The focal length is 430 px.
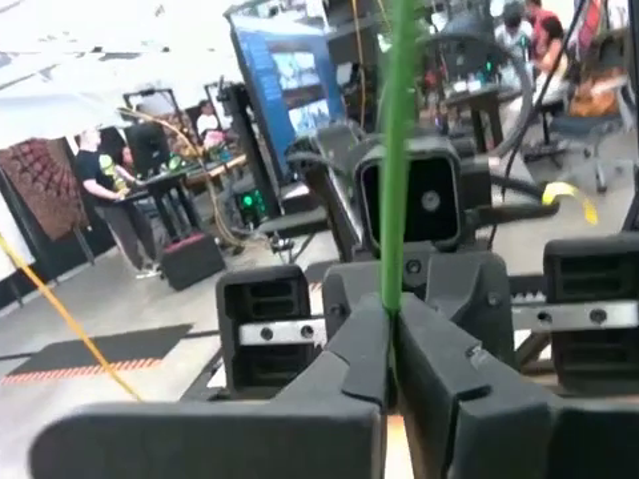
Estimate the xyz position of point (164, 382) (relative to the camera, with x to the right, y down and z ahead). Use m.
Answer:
(-0.948, 0.882, 2.719)

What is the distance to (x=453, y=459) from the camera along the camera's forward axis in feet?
0.208

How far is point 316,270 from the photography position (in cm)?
360.3

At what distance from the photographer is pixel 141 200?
15.357 ft

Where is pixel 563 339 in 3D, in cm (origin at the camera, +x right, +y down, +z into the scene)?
(10.3, 4.2, 17.3)

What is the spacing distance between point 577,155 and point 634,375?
4169mm

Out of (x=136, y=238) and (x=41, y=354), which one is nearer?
(x=41, y=354)

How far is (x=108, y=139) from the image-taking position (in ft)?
14.809

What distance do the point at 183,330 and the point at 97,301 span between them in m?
1.856

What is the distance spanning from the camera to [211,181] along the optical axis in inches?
192.15

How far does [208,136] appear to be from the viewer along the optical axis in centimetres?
510.2

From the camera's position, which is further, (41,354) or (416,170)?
(41,354)

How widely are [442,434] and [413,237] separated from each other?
14.3cm

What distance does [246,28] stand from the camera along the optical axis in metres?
1.063

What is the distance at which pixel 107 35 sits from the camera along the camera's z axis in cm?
469.2

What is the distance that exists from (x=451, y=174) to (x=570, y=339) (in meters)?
0.087

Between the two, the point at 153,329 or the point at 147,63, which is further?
the point at 147,63
